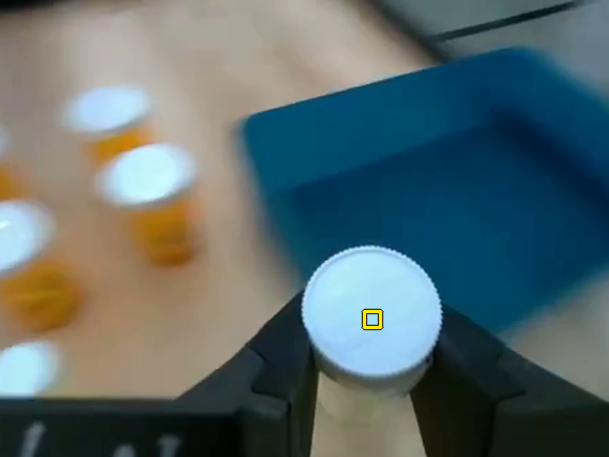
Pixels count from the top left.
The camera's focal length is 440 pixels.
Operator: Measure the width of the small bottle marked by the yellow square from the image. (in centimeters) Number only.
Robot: 2.4
